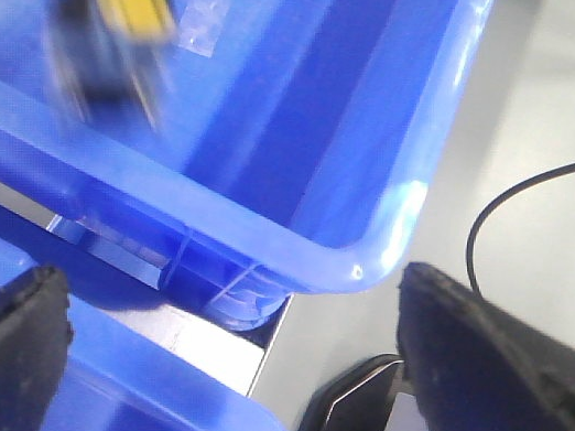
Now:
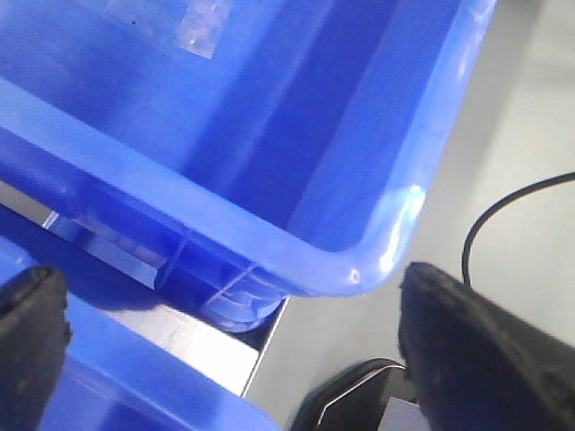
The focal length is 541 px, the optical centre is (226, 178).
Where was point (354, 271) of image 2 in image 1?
[356, 267]
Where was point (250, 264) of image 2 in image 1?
[252, 262]
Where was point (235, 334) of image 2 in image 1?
[239, 333]
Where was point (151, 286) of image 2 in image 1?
[155, 286]
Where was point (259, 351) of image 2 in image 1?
[264, 349]
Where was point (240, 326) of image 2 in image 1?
[245, 325]
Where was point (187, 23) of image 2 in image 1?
[186, 22]
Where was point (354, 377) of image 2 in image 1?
[361, 373]
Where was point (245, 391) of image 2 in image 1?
[250, 391]
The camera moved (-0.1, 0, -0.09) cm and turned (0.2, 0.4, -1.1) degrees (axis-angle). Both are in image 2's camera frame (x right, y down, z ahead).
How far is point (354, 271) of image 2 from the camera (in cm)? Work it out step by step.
Same point in image 1: (356, 267)
Lens distortion: small
With the camera's turn undone = (356, 267) rotated by (-0.2, -0.4, 1.1) degrees = (350, 271)
Disparity in x = 350 − 354 = -4 px, too small to triangulate
Estimated depth ≈ 18.8 cm
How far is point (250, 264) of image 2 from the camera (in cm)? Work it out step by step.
Same point in image 1: (252, 262)
Lens distortion: small
With the camera's turn undone = (252, 262) rotated by (-0.2, -0.4, 1.1) degrees = (247, 264)
Disparity in x = 247 − 250 = -3 px, too small to triangulate
Estimated depth ≈ 20.0 cm
